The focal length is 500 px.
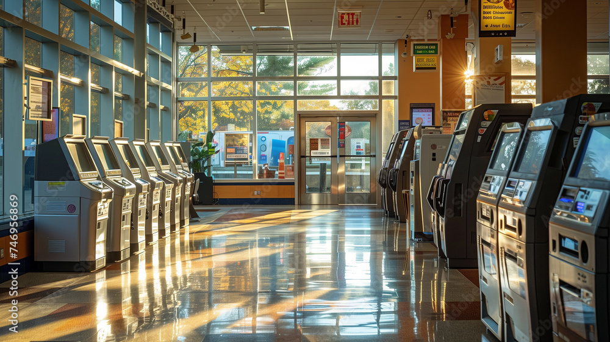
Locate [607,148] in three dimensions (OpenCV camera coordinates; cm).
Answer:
(125, -9, 206)

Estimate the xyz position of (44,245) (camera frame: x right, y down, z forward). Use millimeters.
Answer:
(-2651, 754, 5078)

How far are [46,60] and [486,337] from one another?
6.05 metres

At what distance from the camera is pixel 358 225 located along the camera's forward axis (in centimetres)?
857

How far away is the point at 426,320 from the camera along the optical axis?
138 inches

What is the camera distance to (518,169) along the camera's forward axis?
2.91 m

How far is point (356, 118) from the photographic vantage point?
1266cm

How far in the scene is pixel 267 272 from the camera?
504 cm

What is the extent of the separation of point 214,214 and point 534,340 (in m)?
8.47

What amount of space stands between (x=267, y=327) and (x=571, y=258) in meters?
1.99

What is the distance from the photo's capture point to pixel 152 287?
446cm

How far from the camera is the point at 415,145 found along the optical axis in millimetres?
7965

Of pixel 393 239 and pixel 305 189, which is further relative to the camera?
pixel 305 189

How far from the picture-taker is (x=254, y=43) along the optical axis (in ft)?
41.2

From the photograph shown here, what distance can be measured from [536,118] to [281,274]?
2902 mm

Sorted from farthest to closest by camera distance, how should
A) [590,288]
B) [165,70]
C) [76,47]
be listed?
[165,70] → [76,47] → [590,288]

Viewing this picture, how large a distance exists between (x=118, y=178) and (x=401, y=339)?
3.94 meters

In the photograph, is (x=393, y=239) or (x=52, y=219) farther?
(x=393, y=239)

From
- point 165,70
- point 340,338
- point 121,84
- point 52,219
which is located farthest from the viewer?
point 165,70

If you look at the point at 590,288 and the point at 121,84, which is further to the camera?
the point at 121,84

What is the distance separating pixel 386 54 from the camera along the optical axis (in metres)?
12.6

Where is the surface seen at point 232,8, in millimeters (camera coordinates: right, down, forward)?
(-1390, -3100, 9523)

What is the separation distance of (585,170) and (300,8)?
8.07 meters
